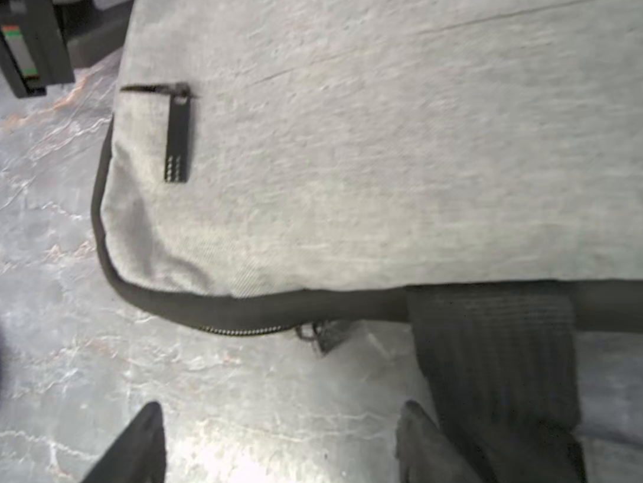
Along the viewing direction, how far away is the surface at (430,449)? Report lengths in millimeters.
Approximately 85 millimeters.
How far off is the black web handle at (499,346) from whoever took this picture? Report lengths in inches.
Approximately 4.4 inches.
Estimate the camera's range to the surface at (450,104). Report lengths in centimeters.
Approximately 12.0 centimeters.
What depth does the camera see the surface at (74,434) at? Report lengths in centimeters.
Approximately 18.3 centimeters.
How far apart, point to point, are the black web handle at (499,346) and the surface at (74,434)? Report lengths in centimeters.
Approximately 18.8 centimeters.
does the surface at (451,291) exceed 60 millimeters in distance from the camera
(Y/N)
Y.
